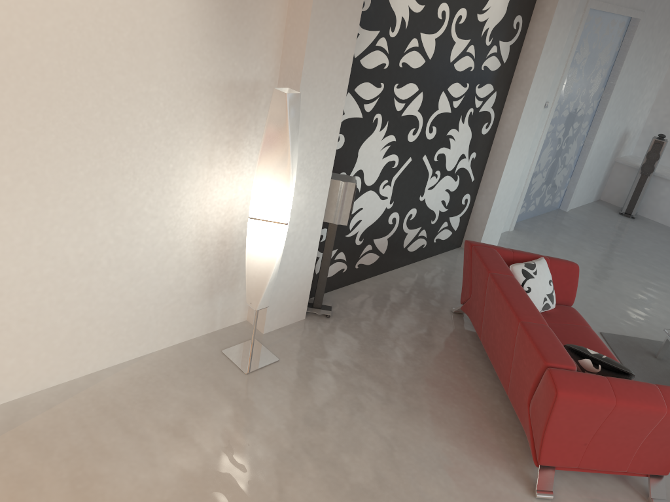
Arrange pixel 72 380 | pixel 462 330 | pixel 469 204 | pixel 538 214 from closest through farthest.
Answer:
pixel 72 380 < pixel 462 330 < pixel 469 204 < pixel 538 214

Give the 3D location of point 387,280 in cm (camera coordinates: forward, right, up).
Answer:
(520, 47, -26)

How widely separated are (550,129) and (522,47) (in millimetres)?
1648

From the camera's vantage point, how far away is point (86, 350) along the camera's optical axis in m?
3.38

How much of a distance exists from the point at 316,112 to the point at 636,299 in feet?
13.3

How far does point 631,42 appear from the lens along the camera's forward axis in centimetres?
688

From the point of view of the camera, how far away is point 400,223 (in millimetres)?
5126

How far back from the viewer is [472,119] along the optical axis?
5197 millimetres

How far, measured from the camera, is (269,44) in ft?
10.9

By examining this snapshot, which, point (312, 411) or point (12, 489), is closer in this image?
point (12, 489)

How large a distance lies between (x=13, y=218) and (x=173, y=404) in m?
1.35

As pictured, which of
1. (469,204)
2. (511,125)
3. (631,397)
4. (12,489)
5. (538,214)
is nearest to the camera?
(12,489)

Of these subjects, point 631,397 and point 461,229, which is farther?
point 461,229

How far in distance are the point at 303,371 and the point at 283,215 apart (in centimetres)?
114

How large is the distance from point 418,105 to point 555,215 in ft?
12.6

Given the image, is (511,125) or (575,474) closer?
(575,474)

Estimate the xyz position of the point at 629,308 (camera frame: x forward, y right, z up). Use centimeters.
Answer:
(556, 283, -55)

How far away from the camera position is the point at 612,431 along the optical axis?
316 centimetres

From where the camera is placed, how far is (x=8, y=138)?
8.48ft

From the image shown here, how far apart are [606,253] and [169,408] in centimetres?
539

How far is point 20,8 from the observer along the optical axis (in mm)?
2398

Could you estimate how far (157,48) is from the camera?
9.45 feet

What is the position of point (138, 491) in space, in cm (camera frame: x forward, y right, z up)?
(281, -95, -117)
